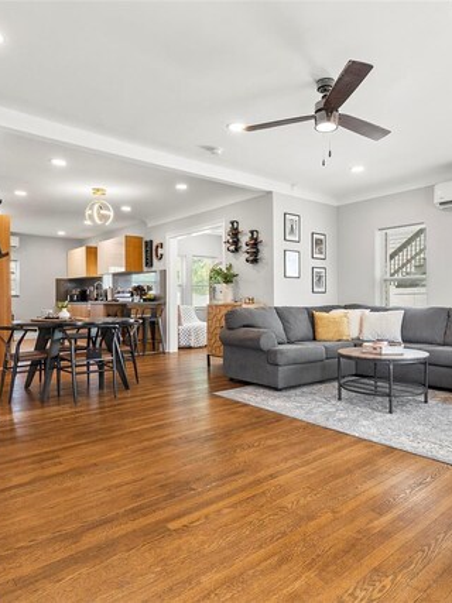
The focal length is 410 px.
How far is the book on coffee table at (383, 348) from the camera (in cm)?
383.6
